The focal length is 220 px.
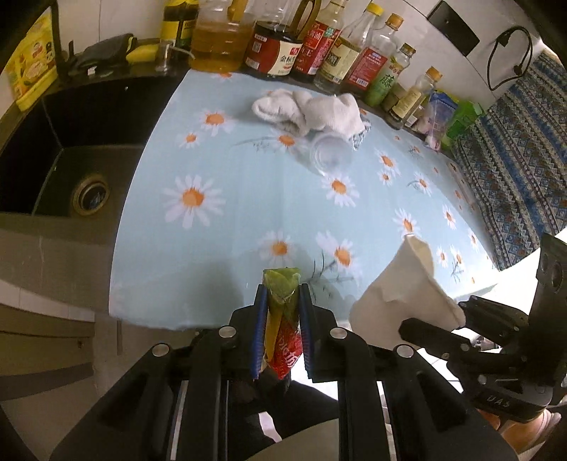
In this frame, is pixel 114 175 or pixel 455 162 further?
pixel 455 162

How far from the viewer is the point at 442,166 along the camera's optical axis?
1.595ft

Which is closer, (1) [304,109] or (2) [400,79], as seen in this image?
(1) [304,109]

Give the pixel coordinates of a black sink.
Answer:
(71, 160)

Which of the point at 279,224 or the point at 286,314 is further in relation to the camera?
the point at 279,224

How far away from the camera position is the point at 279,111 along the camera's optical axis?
25.2 cm

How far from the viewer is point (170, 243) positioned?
18.5 centimetres

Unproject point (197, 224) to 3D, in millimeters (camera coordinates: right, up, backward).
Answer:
(-84, 12, -201)

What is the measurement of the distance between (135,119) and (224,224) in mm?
378

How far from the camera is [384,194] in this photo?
1.041 feet

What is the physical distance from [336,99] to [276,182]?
138 mm

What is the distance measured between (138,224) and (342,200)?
24.2 centimetres

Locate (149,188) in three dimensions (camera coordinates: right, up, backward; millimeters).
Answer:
(-143, 51, -195)

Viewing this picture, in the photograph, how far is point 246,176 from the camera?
24.1 centimetres

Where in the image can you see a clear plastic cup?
[328,154]

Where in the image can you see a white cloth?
(312,110)

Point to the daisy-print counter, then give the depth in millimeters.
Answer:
(248, 177), 242 millimeters

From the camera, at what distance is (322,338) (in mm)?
77

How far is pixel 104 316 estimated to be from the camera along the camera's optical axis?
28.40 inches

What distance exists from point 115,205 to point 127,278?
1.026 ft

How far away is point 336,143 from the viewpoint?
25.6 centimetres
